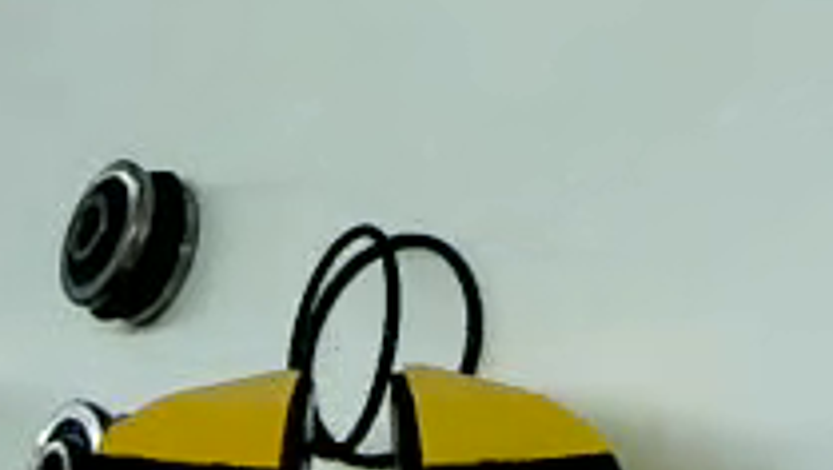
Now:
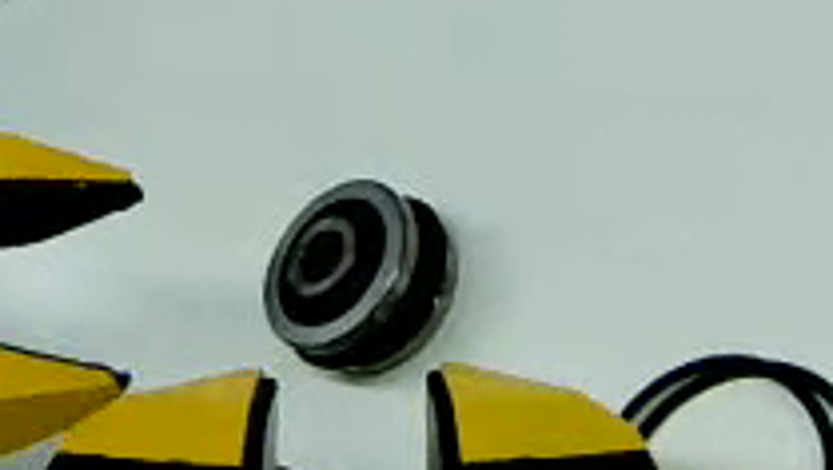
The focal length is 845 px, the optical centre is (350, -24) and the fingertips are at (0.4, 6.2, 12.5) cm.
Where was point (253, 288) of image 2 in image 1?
[53, 269]
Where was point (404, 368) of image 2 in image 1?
[173, 312]
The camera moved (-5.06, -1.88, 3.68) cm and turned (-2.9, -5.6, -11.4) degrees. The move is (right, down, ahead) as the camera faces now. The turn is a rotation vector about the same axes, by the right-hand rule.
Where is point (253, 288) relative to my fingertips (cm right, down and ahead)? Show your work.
In image 1: (53, 269)
Lens distortion: too large to triangulate
Estimated depth ~ 21.7 cm
Right of the camera ~ -2.6 cm
Down from the camera ~ 8.5 cm
From the fingertips = (right, down, depth) - fingertips = (-2.6, 8.5, 21.7) - (0.4, 6.2, 12.5) = (-3.0, 2.3, 9.2) cm
Between the fingers? no
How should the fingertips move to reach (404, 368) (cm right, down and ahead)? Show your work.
In image 1: (173, 312)
Lens distortion: too large to triangulate
Estimated depth ~ 16.6 cm
Right of the camera ~ 1.1 cm
Down from the camera ~ 8.3 cm
From the fingertips = (right, down, depth) - fingertips = (1.1, 8.3, 16.6) - (0.4, 6.2, 12.5) = (0.7, 2.1, 4.1) cm
Between the fingers? no
